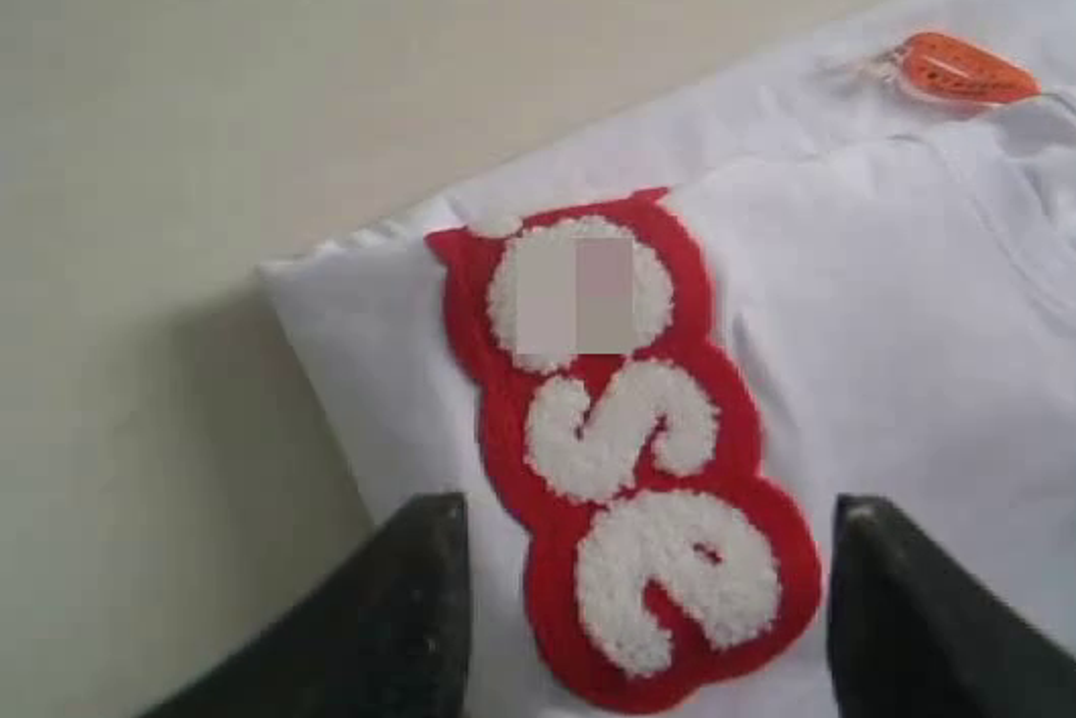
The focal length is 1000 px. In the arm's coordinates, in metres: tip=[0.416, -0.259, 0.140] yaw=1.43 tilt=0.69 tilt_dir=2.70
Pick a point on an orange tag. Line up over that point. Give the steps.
Orange tag: at (961, 68)
Spot straight below the gripper: (530, 585)
Gap right in the picture ≈ 0.153 m
Gap up in the picture ≈ 0.179 m
Picture right, in the arm's axes = (cos(yaw), sin(yaw)) = (cos(1.43), sin(1.43)) = (0.140, 0.990)
Picture up, in the arm's axes = (-sin(yaw), cos(yaw)) = (-0.990, 0.140)
Move = gap right × picture right + gap up × picture up = 0.153 × (0.140, 0.990) + 0.179 × (-0.990, 0.140) = (-0.156, 0.177) m
Goal = tip + move = (0.416, -0.259) + (-0.156, 0.177) = (0.260, -0.082) m
Length of the move = √((-0.156)² + 0.177²) = 0.236 m
Lined up before moving (within 0.02 m)? 0.236 ≥ 0.02, so no
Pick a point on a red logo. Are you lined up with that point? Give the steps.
Red logo: at (621, 450)
Spot straight below the gripper: (530, 585)
Gap right in the picture ≈ 0.021 m
Gap up in the picture ≈ 0.032 m
Picture right, in the arm's axes = (cos(yaw), sin(yaw)) = (cos(1.43), sin(1.43)) = (0.140, 0.990)
Picture up, in the arm's axes = (-sin(yaw), cos(yaw)) = (-0.990, 0.140)
Move = gap right × picture right + gap up × picture up = 0.021 × (0.140, 0.990) + 0.032 × (-0.990, 0.140) = (-0.029, 0.025) m
Goal = tip + move = (0.416, -0.259) + (-0.029, 0.025) = (0.387, -0.234) m
Length of the move = √((-0.029)² + 0.025²) = 0.038 m
Lined up (within 0.02 m)? 0.038 ≥ 0.02, so no
